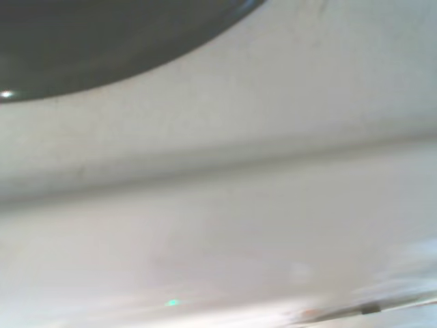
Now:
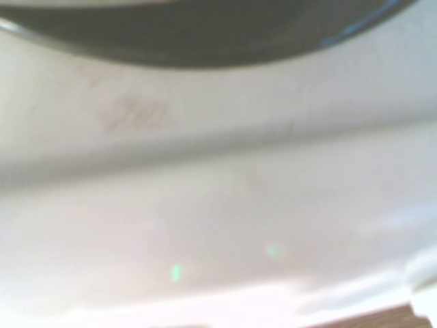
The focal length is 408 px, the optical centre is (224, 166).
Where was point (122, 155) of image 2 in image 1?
out of view
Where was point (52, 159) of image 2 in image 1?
out of view
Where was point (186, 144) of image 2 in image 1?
out of view
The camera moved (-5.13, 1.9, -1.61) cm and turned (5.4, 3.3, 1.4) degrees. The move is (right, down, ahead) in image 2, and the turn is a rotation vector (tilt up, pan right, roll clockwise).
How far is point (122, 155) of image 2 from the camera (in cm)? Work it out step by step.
In image 1: out of view, so can't triangulate
Estimated depth ~ 9.1 cm
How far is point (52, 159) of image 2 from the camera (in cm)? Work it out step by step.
In image 1: out of view, so can't triangulate
Estimated depth ~ 8.9 cm
